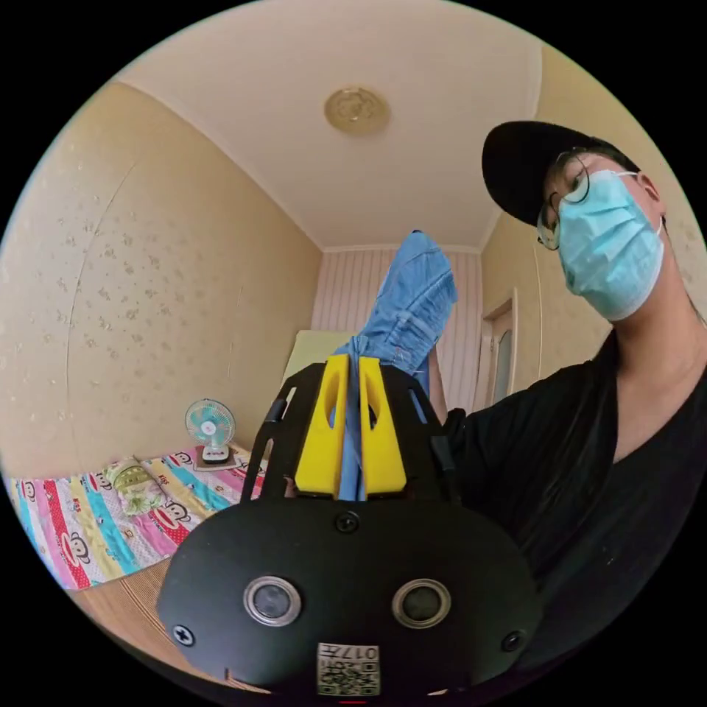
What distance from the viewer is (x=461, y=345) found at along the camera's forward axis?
217.6 cm

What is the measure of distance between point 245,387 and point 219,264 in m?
1.02

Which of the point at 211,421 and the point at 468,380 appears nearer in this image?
the point at 211,421

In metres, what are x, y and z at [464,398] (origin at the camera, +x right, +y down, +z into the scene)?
(1.221, 0.436, 2.179)

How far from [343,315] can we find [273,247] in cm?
108.9

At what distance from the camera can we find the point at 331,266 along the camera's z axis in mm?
2439

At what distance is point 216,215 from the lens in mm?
1028

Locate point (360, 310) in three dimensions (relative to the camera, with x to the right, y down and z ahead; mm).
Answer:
(21, -578, 2352)

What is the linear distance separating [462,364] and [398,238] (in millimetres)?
1627

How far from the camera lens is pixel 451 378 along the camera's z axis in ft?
7.23

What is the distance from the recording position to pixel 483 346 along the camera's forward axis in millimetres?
2106

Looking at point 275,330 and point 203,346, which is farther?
point 275,330

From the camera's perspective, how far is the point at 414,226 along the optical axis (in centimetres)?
186.0

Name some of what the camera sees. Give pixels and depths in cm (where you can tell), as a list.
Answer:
- person (582,413)
- ceiling (294,96)
- blue jeans (409,302)
- small fan (210,427): 105.0 cm

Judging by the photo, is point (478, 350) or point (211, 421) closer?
point (211, 421)

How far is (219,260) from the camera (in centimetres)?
116.7

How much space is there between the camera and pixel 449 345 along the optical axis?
2.20 m

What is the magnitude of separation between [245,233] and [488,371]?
2.77m
